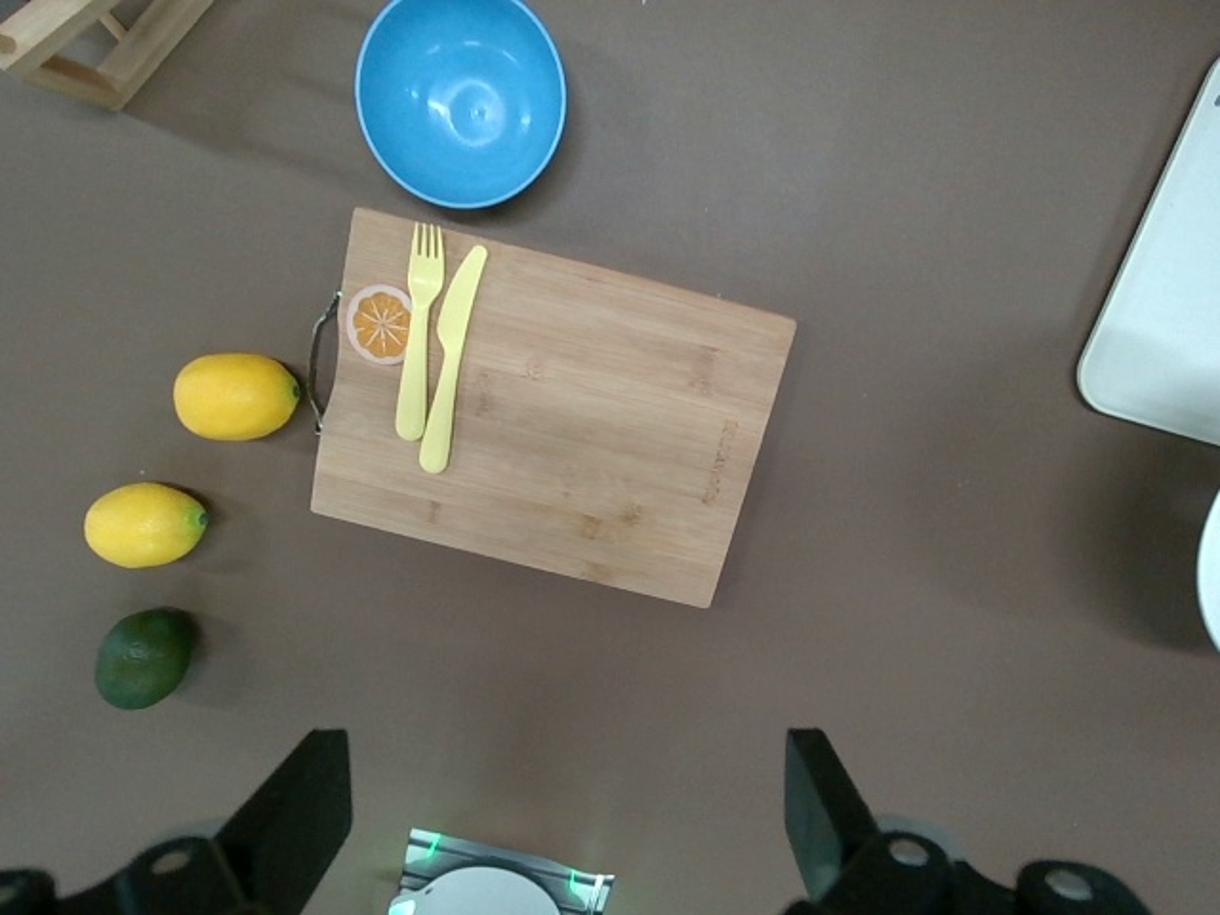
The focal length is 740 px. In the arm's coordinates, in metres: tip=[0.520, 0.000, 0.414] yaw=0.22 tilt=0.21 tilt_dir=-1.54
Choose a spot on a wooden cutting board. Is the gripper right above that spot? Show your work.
Wooden cutting board: at (616, 395)
Spot straight below the gripper: (623, 388)
Error right in the picture ≈ -0.005 m
Error up in the picture ≈ -0.005 m
Picture right, in the arm's axes = (cos(yaw), sin(yaw)) = (cos(0.22), sin(0.22)) = (0.976, 0.218)
Picture up, in the arm's axes = (-sin(yaw), cos(yaw)) = (-0.218, 0.976)
Move = error right × picture right + error up × picture up = -0.005 × (0.976, 0.218) + (-0.005) × (-0.218, 0.976) = (-0.004, -0.006) m
Target = tip + move = (0.520, 0.000) + (-0.004, -0.006) = (0.516, -0.006) m
Distance to move = √((-0.004)² + (-0.006)²) = 0.007 m
Lined up (within 0.02 m)? 0.007 < 0.02, so yes
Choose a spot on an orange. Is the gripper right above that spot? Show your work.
Orange: at (378, 313)
Spot straight below the gripper: (623, 388)
Error right in the picture ≈ -0.178 m
Error up in the picture ≈ 0.060 m
Picture right, in the arm's axes = (cos(yaw), sin(yaw)) = (cos(0.22), sin(0.22)) = (0.976, 0.218)
Picture up, in the arm's axes = (-sin(yaw), cos(yaw)) = (-0.218, 0.976)
Move = error right × picture right + error up × picture up = -0.178 × (0.976, 0.218) + 0.060 × (-0.218, 0.976) = (-0.187, 0.020) m
Target = tip + move = (0.520, 0.000) + (-0.187, 0.020) = (0.333, 0.020) m
Distance to move = √((-0.187)² + 0.020²) = 0.188 m
Lined up (within 0.02 m)? 0.188 ≥ 0.02, so no
